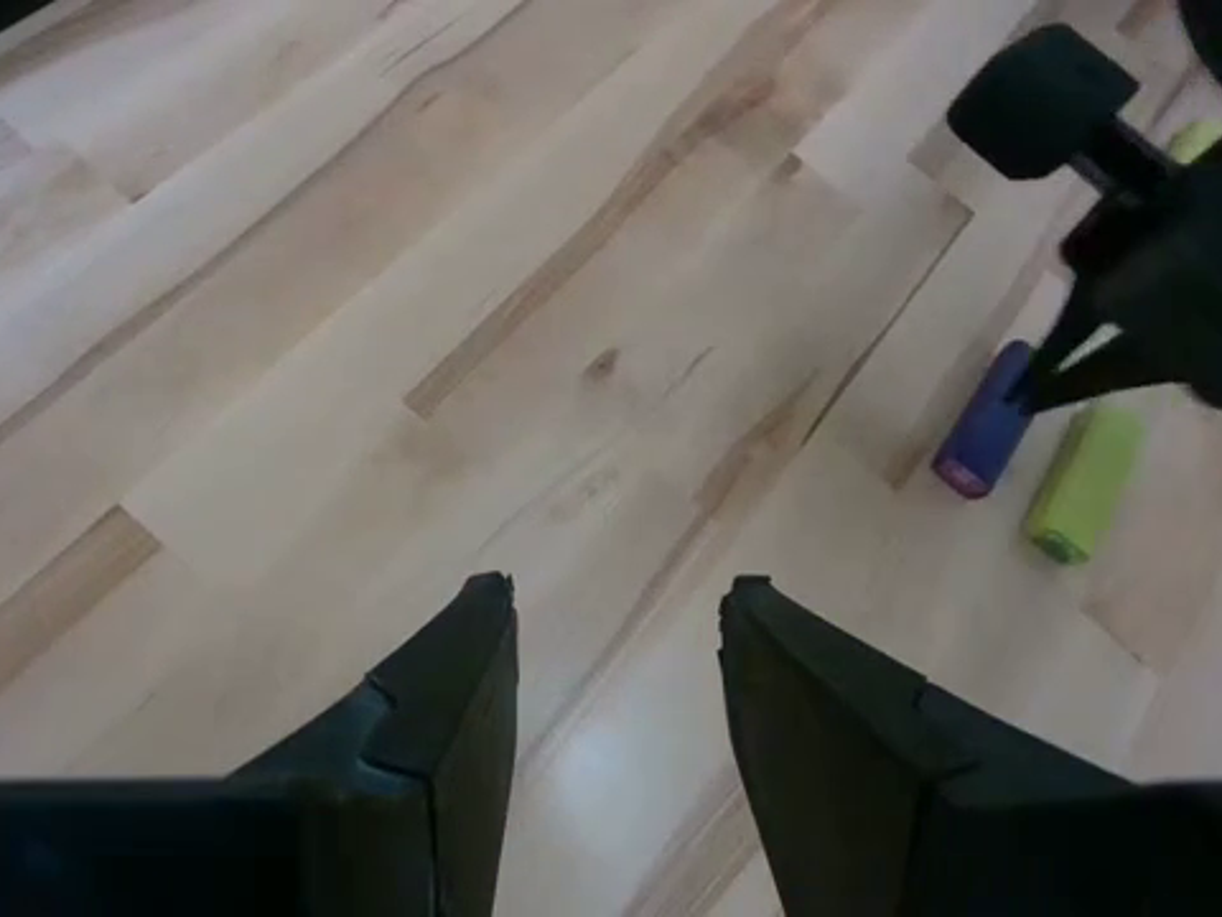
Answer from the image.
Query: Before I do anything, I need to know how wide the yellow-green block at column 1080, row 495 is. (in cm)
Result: 3.0 centimetres.
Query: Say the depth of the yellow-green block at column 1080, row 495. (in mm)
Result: 343 millimetres.
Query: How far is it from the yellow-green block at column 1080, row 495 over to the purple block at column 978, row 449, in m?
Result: 0.048 metres.
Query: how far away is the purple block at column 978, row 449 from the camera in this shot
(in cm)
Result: 34.1 centimetres.
